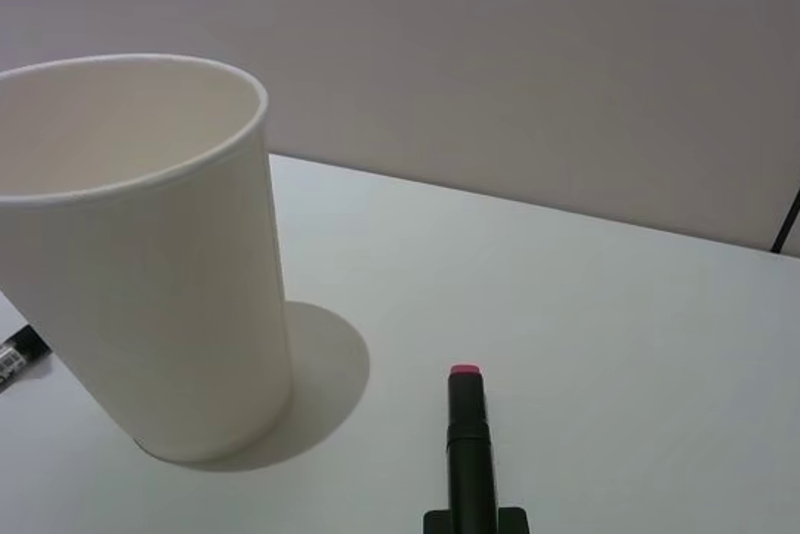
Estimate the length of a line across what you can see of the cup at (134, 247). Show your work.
Real span: about 13.3 cm
Opposite edges: (117, 56), (153, 454)
Span in pixels = sqrt((153 - 117)^2 + (454 - 56)^2) = 400 px
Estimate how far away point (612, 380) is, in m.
0.258
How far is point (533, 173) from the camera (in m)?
0.329
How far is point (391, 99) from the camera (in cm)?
32.8
